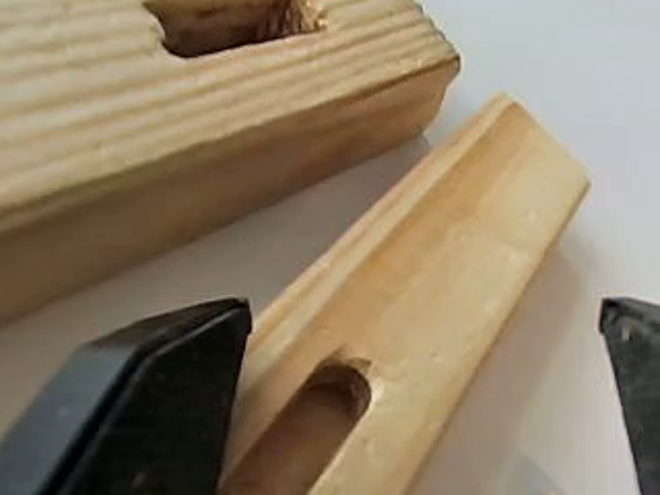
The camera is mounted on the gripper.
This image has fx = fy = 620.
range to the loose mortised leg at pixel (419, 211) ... 12 cm.
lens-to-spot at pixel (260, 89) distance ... 12 cm.
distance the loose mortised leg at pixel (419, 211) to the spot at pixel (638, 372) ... 6 cm.
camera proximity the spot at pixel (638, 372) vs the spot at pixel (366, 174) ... The spot at pixel (638, 372).
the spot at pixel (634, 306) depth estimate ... 9 cm.
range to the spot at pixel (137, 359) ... 7 cm.
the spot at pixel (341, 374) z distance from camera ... 10 cm.
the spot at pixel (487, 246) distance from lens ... 13 cm.
